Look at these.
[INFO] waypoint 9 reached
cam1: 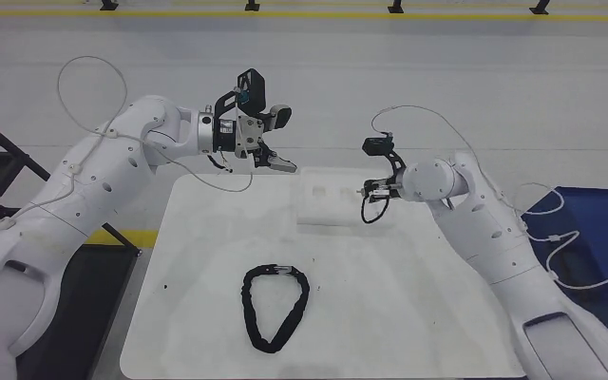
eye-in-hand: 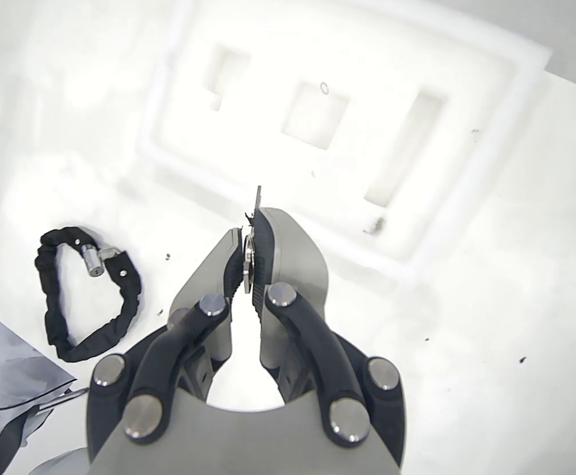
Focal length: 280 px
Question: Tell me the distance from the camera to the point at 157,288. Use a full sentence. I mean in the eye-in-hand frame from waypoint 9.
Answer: The point at 157,288 has a depth from the camera of 353 millimetres.

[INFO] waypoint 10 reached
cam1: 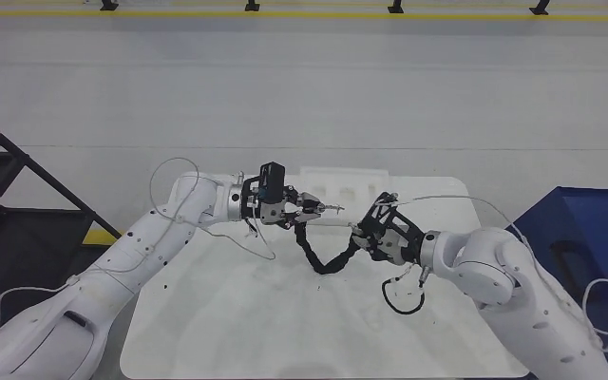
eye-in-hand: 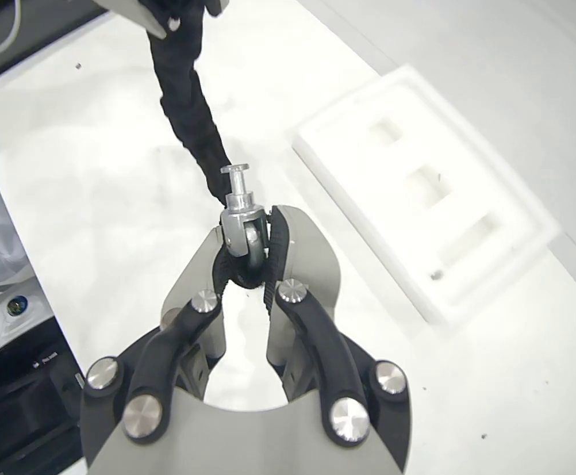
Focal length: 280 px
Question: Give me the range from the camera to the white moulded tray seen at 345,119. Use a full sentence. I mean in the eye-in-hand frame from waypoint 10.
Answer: Along the camera's viewing axis, the white moulded tray seen at 345,119 is 390 millimetres out.

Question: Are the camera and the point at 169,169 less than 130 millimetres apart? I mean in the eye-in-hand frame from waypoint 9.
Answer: No

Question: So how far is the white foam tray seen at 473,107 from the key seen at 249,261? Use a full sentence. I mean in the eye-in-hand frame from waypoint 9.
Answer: The distance of the white foam tray seen at 473,107 from the key seen at 249,261 is about 225 millimetres.

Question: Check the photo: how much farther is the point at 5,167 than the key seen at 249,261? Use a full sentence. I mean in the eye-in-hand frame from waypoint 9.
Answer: The point at 5,167 is more remote from the camera than the key seen at 249,261 by 249 millimetres.

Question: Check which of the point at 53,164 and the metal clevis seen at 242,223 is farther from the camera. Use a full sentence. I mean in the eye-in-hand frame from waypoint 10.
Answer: Of the two, the point at 53,164 and the metal clevis seen at 242,223, the farther is the point at 53,164.

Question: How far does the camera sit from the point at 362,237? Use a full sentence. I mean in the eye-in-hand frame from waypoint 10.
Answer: Along the camera's viewing axis, the point at 362,237 is 387 millimetres out.

